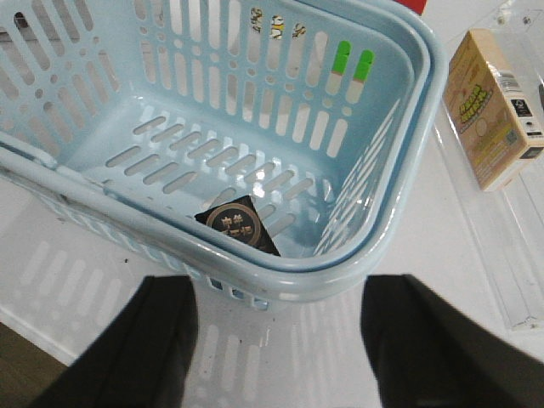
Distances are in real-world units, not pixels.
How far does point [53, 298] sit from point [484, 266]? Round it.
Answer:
~0.39 meters
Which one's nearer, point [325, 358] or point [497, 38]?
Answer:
Point [325, 358]
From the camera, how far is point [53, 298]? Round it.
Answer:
~0.36 meters
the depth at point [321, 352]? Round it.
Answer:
~0.36 meters
